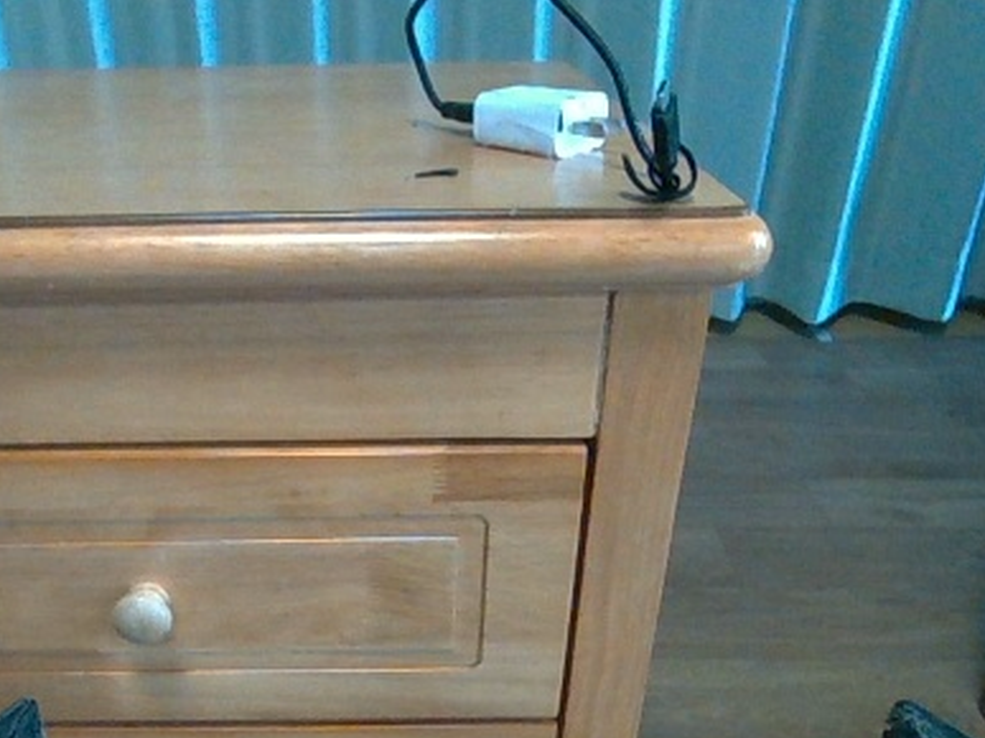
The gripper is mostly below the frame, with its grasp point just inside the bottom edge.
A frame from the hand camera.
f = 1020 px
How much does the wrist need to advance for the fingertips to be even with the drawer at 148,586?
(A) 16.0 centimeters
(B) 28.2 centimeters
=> B
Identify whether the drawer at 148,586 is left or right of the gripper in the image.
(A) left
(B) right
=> A
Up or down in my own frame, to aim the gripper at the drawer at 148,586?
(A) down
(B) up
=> A
